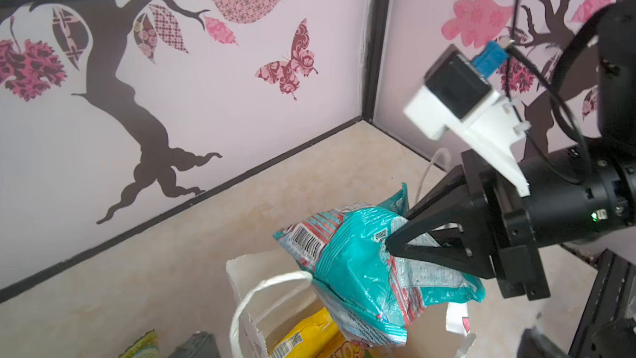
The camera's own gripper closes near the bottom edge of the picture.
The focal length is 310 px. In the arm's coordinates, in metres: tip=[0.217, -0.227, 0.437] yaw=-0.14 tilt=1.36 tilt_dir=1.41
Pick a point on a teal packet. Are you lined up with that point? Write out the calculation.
Teal packet: at (375, 291)
Spot straight below the gripper: below the image
Offset right in the image ≈ 0.020 m
Offset up in the image ≈ 0.080 m
Image right, in the arm's axes = (cos(yaw), sin(yaw)) = (cos(-0.14), sin(-0.14)) = (0.990, -0.140)
Image up, in the arm's axes = (-sin(yaw), cos(yaw)) = (0.140, 0.990)
Move = offset right × image right + offset up × image up = 0.020 × (0.990, -0.140) + 0.080 × (0.140, 0.990) = (0.031, 0.076) m
Goal = tip + move = (0.217, -0.227) + (0.031, 0.076) = (0.248, -0.151) m
Length of the move = √(0.031² + 0.076²) = 0.082 m
Lined up (within 0.02 m)? 0.082 ≥ 0.02, so no
